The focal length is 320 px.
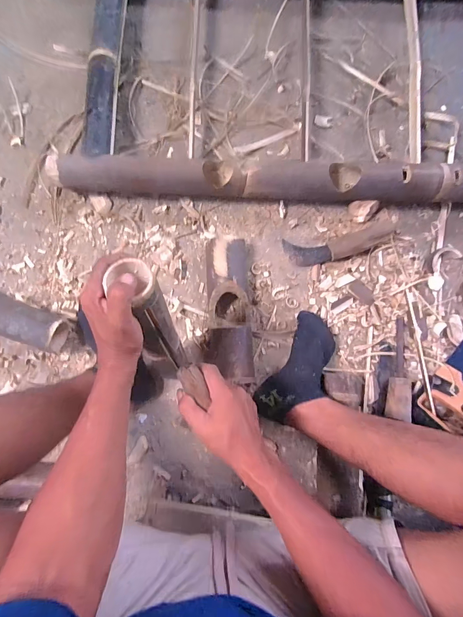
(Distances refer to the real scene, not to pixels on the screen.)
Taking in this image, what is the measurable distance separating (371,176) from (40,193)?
673mm

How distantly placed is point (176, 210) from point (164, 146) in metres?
0.145

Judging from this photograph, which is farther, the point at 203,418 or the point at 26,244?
the point at 26,244

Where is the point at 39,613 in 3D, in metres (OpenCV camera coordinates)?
(-0.147, 0.234, 0.230)

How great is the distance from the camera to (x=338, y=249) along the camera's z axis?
67.2cm

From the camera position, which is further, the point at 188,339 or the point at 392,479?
the point at 188,339

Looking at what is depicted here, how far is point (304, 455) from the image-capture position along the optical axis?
0.615m

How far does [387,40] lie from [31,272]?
0.951 m

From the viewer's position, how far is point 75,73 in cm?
71.4

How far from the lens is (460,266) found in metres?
0.714

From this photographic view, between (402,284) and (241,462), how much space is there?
51.3 cm

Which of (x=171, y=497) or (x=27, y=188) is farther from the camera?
(x=27, y=188)

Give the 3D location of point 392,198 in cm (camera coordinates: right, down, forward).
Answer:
(31.1, -21.3, 66.5)

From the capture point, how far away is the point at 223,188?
2.125 ft

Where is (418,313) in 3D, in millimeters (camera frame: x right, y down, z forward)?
(370, 12, 674)

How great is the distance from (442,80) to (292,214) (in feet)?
1.545

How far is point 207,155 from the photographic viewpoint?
70.8cm

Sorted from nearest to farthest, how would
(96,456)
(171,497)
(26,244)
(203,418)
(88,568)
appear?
(88,568) → (96,456) → (203,418) → (171,497) → (26,244)

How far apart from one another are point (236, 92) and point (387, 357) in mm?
648

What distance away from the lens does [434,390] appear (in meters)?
0.633

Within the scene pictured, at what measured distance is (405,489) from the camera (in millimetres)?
413

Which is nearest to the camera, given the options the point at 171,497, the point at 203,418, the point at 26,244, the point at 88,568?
the point at 88,568

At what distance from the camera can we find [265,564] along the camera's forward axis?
15.07 inches
